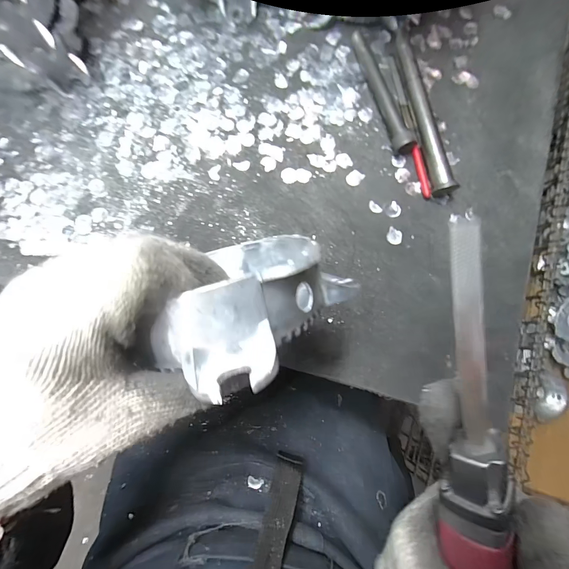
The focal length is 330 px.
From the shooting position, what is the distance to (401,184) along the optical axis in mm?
348

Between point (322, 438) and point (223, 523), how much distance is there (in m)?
0.127

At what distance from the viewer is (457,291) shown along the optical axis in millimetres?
320

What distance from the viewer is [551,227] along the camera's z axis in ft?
2.141

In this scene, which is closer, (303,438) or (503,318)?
(503,318)

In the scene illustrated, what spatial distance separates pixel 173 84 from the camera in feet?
1.204

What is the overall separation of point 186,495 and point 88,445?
0.739 feet

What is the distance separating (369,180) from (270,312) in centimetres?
24.6

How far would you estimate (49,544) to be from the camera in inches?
8.37

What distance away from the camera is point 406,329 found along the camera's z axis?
0.318m

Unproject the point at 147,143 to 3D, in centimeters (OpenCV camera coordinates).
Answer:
(-14.7, -15.1, 35.2)

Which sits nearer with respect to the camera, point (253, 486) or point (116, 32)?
point (253, 486)

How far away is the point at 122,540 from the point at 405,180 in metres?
0.451

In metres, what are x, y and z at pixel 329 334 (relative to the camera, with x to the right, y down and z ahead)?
(0.044, 0.048, 0.316)

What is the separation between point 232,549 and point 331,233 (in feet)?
0.959

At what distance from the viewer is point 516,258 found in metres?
0.328

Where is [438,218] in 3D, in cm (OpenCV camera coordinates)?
(15.9, -6.8, 34.0)

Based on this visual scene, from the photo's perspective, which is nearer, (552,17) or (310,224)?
(310,224)

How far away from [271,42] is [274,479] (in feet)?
1.511

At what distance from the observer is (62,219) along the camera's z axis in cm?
33.5

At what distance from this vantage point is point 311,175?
1.139 ft
